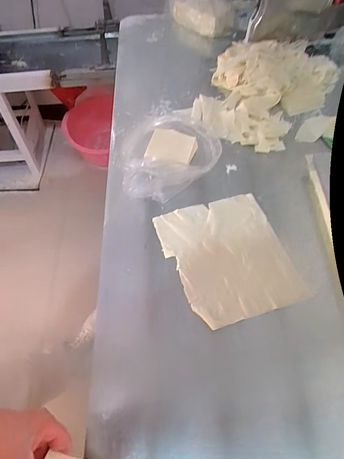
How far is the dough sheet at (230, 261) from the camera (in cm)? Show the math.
Edge pixels: (196, 205), (254, 317)
True size ≈ 21.9 cm
Size in pixels = √((254 − 196)² + (317 − 205)²) = 126 px
Focal length ≈ 320 px
Depth = focal length × true size / size in pixels = 320 × 21.9 / 126 = 55.6 cm
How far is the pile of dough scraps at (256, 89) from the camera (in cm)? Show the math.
Edge pixels: (192, 116), (330, 117)
True size ≈ 32.0 cm
Size in pixels = √((330 − 192)² + (117 − 116)²) = 138 px
Depth = focal length × true size / size in pixels = 320 × 32.0 / 138 = 74.2 cm
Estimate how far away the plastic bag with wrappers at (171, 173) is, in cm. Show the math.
Edge pixels: (121, 156), (220, 156)
True size ≈ 19.2 cm
Size in pixels = 220 − 121 = 99 px
Depth = focal length × true size / size in pixels = 320 × 19.2 / 99 = 62.1 cm
